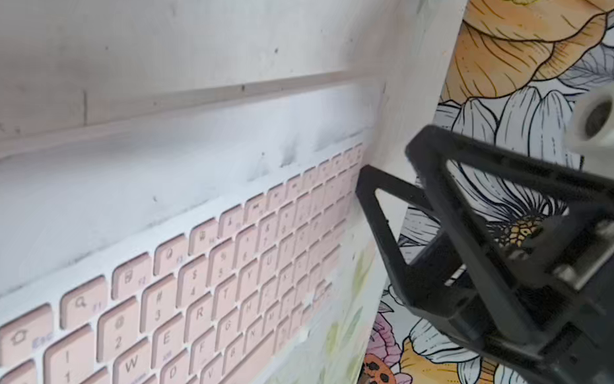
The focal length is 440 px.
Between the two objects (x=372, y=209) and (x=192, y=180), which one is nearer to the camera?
(x=192, y=180)

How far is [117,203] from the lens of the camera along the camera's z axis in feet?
0.351

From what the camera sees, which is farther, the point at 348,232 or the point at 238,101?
the point at 348,232

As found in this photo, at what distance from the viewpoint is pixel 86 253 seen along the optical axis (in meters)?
0.101

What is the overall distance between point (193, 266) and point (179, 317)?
1.8cm

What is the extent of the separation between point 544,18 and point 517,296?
42.9cm

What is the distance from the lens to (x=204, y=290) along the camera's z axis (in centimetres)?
16.1

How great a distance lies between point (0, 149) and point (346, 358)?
0.428 m

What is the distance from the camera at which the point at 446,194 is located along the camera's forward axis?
0.671 feet

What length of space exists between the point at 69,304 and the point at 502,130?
54.4 centimetres

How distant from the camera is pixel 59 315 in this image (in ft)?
0.322

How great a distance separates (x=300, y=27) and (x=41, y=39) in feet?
0.369

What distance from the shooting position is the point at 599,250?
19.6 cm

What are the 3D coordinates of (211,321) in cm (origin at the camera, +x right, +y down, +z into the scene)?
(-3.8, 4.8, 17.3)

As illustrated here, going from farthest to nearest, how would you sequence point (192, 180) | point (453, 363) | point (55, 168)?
point (453, 363)
point (192, 180)
point (55, 168)

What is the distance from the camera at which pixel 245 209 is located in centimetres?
17.2

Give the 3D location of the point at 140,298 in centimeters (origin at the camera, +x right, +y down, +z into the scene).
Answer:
(-5.0, 3.0, 12.7)

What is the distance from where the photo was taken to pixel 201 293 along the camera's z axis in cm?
15.9

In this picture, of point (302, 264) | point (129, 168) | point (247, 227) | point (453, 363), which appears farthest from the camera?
point (453, 363)

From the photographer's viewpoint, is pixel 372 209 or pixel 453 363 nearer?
pixel 372 209

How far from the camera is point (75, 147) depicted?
8.9 centimetres

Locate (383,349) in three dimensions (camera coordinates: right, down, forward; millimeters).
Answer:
(92, 198, 652)

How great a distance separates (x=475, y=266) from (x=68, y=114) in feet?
0.548
